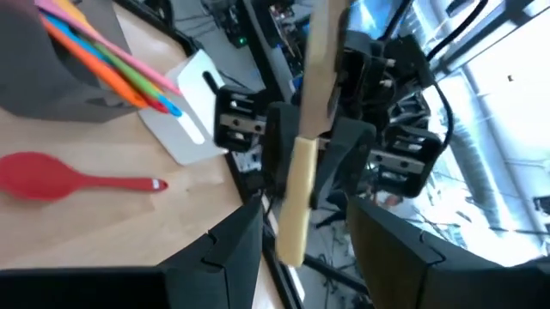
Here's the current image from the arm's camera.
Where does the red spoon sit, left or right, with respect to the gripper? Return JSON. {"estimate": "left"}
In the direction the gripper is pointing, how far off is the red spoon? Measure in inches. Return JSON. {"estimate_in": 4.3}
